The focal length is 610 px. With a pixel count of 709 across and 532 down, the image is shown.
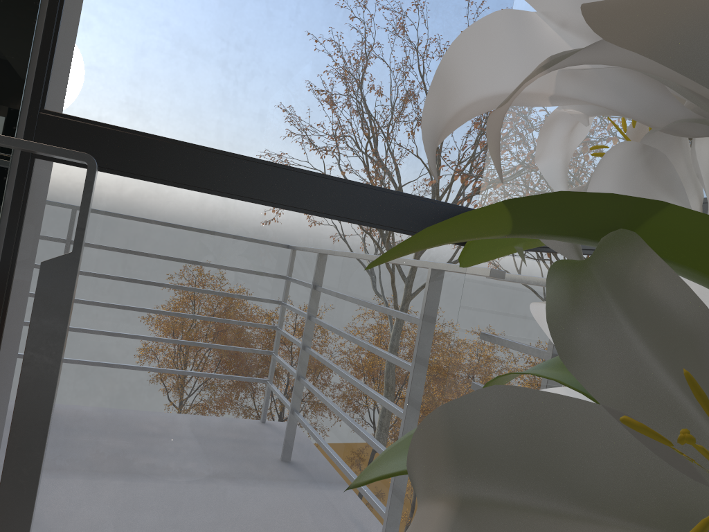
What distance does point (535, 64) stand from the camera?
0.91ft

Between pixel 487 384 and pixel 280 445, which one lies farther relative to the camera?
pixel 280 445

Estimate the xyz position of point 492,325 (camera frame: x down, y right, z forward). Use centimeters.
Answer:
(41, 85, 379)

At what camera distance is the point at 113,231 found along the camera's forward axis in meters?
3.36

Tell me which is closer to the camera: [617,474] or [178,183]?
[617,474]

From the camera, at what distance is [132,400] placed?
3.36 m

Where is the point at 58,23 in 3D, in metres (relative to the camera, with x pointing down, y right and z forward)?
(-0.45, -0.56, 1.16)

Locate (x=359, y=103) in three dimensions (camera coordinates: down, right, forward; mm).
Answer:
(-5490, 182, 21578)

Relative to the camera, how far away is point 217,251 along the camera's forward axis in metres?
3.65

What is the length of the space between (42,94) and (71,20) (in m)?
4.99

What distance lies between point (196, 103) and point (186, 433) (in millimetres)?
4375

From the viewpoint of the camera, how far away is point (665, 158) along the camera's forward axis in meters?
0.30

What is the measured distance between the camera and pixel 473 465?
0.21 metres

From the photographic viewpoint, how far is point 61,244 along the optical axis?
3272mm

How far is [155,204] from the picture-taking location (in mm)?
3602

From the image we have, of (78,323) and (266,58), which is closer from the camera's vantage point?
(78,323)

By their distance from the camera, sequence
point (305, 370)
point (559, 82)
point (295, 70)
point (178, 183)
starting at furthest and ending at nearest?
point (305, 370), point (295, 70), point (178, 183), point (559, 82)

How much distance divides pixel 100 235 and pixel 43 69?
2.37 metres

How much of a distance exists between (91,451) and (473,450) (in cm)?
626

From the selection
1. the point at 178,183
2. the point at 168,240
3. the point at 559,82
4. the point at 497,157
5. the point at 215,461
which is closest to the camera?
the point at 497,157

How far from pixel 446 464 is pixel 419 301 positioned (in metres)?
3.98

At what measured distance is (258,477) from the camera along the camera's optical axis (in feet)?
21.6

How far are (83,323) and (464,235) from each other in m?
3.53
